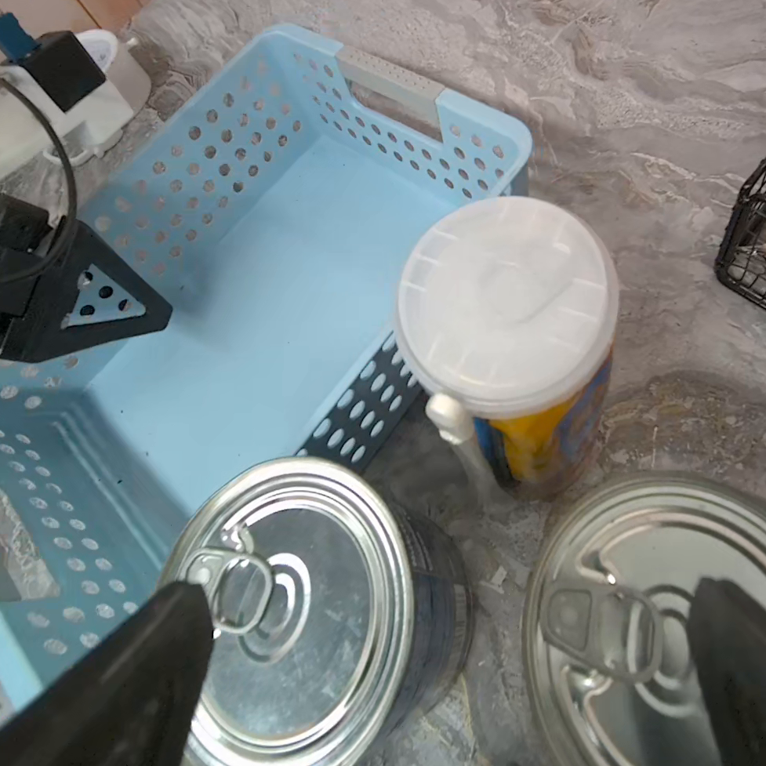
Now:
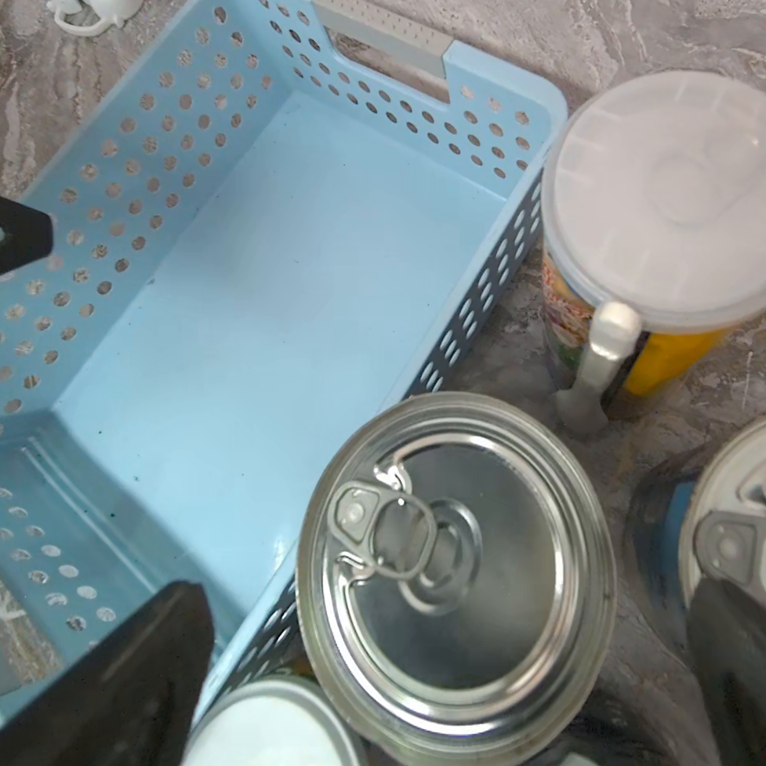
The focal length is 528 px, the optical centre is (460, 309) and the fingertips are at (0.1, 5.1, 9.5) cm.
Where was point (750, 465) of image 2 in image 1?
[589, 534]
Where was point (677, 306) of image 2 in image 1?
[490, 395]
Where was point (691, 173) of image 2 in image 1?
[512, 280]
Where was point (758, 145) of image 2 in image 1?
[568, 253]
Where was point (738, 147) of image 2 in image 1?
[550, 256]
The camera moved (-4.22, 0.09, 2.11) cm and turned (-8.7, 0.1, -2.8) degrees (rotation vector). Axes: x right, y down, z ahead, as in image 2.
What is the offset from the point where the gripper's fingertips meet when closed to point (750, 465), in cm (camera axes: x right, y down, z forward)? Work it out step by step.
In image 1: (589, 534)
Lens distortion: small
Corrected for the turn = (589, 534) rotated by (8.7, -0.1, 2.8) degrees = (573, 450)
Disparity in x = 573 − 750 = -177 px
Pixels from centre = 573 − 460 = 113 px
Depth = (focal length × move right − pixels from centre × move ahead) / disparity = (528 × (-4.22) − 113 × 2.11) / (-177) = (-2228.16 − 238.43) / (-177) = -2466.59 / (-177) = 13.9 cm
Right of the camera ≈ 7.6 cm
Down from the camera ≈ 3.9 cm
From the fingertips = (right, down, depth) − fingertips = (7.6, 3.9, 13.9) − (0.1, 5.1, 9.5) = (7.5, -1.2, 4.4) cm
Is that point where the fingertips would close? no
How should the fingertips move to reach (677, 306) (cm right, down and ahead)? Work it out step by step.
In image 1: (490, 395)
Lens distortion: small
Corrected for the turn = (490, 395) rotated by (8.7, -0.1, 2.8) degrees = (486, 315)
Disparity in x = 486 − 677 = -191 px
Pixels from centre = 486 − 460 = 26 px
Depth = (focal length × move right − pixels from centre × move ahead) / disparity = (528 × (-4.22) − 26 × 2.11) / (-191) = (-2228.16 − 54.86) / (-191) = -2283.02 / (-191) = 12.0 cm
Right of the camera = (x − centre x) × depth / focal length = (677 − 460) × 12.0 / 528 = 4.9 cm
Down from the camera = (y − centre y) × depth / focal length = (306 − 309) × 12.0 / 528 = -0.1 cm
From the fingertips = (right, down, depth) − fingertips = (4.9, -0.1, 12.0) − (0.1, 5.1, 9.5) = (4.8, -5.2, 2.5) cm
Is that point where the fingertips would close? no
